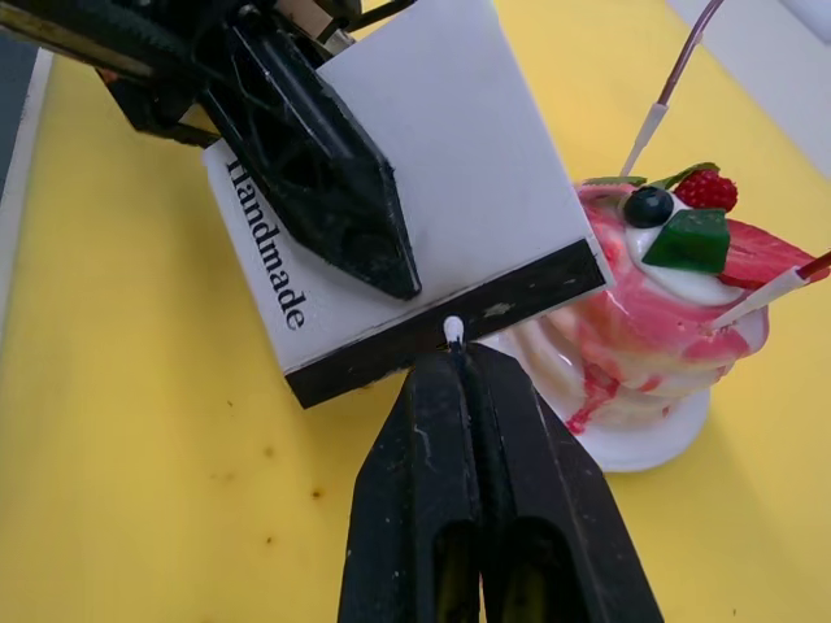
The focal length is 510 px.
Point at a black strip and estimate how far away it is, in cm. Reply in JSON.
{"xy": [566, 273], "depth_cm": 11.5}
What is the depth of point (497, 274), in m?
0.116
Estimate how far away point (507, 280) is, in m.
0.117
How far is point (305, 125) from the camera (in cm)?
11.0
